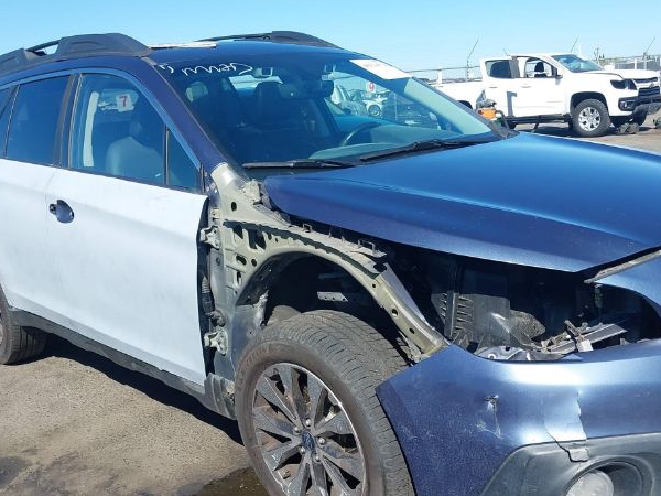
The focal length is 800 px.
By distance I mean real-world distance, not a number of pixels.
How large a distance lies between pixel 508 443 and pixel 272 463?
114cm

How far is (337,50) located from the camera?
14.7 feet

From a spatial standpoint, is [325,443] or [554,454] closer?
[554,454]

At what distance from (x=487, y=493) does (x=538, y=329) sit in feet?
1.84

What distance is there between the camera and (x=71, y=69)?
418cm

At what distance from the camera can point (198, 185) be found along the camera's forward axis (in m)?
3.25

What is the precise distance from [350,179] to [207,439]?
1.79 meters

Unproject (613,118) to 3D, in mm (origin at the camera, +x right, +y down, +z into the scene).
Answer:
(6085, -2786, 17189)

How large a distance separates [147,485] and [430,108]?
2.29 metres

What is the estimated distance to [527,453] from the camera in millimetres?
2217

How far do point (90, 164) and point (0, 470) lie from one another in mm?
1549

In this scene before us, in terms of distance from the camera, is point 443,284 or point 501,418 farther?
point 443,284

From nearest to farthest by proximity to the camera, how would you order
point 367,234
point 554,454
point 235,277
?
1. point 554,454
2. point 367,234
3. point 235,277

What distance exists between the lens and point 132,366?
384cm

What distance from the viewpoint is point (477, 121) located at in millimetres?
4139

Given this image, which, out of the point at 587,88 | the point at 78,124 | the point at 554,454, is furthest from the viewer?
the point at 587,88

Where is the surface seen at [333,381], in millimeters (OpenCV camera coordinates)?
(9, 443, 2642)

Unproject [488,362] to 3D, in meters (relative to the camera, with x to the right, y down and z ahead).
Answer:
(0.46, 0.33, 2.29)

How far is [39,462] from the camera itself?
13.0 ft

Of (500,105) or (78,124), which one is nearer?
(78,124)

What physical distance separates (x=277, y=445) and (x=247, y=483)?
564mm

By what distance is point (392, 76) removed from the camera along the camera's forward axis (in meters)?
4.35

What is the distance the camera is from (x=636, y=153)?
3516 mm
